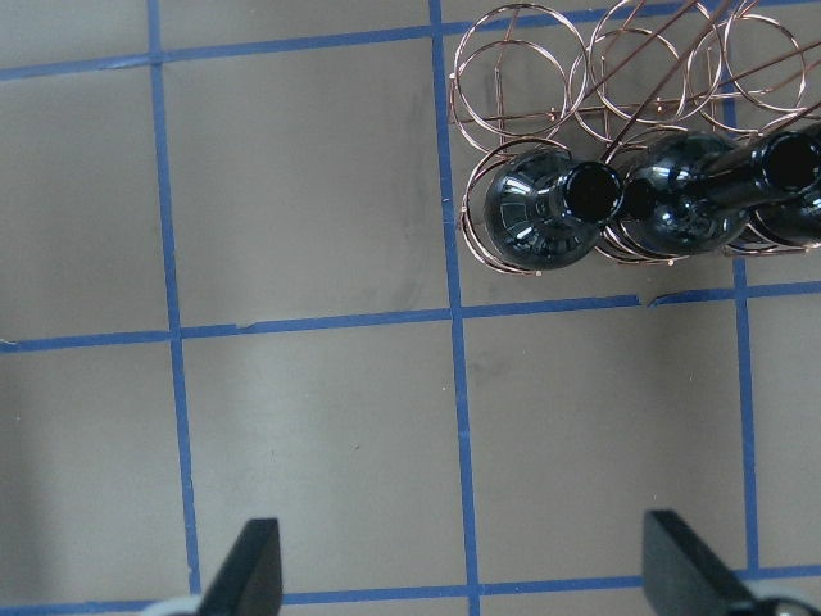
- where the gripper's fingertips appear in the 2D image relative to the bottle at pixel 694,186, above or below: Below.
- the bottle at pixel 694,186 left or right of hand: Right.
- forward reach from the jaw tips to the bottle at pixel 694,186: 16.3 centimetres.
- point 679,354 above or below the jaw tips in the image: Above.
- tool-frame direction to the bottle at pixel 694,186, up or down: Up.
